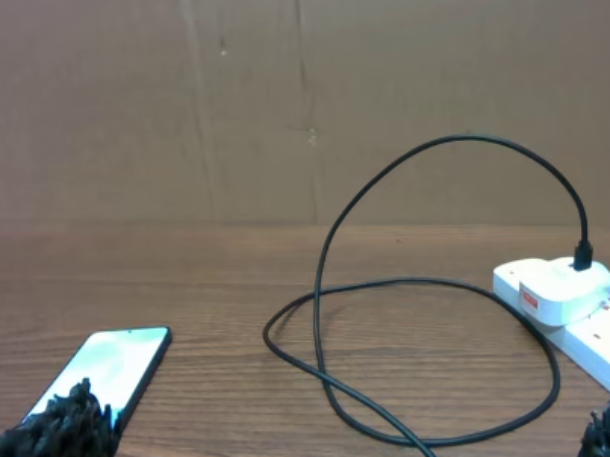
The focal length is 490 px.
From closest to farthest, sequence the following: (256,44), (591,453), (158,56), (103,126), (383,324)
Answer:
(591,453)
(383,324)
(256,44)
(158,56)
(103,126)

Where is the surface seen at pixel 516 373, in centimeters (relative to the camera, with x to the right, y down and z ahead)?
(16.0, 10.9, 35.1)

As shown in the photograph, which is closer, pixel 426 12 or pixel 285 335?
pixel 285 335

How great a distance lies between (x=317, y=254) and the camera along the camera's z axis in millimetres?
575

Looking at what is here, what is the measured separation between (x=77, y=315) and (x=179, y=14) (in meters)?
0.361

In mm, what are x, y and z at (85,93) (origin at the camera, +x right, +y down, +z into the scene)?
(-283, -176, 681)

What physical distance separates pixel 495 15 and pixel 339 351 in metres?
0.387

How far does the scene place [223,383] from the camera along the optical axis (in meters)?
0.390

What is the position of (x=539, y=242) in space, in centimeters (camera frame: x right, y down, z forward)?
(26.8, 1.6, 53.4)

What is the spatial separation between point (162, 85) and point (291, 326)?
14.64 inches

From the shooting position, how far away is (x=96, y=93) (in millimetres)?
677

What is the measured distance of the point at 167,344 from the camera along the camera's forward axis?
441 millimetres

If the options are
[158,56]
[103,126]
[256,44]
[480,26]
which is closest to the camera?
[480,26]

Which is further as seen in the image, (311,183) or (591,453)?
(311,183)

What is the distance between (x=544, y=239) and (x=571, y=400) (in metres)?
0.263

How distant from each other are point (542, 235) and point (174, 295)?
41.8 centimetres

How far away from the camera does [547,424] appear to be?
303mm

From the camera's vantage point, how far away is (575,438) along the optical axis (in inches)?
11.41

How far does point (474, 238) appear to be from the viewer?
1.846ft

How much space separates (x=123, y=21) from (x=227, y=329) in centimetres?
41.1

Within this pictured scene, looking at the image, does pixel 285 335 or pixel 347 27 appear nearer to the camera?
pixel 285 335

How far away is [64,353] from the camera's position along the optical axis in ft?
1.494

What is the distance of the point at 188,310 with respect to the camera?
49.6 centimetres
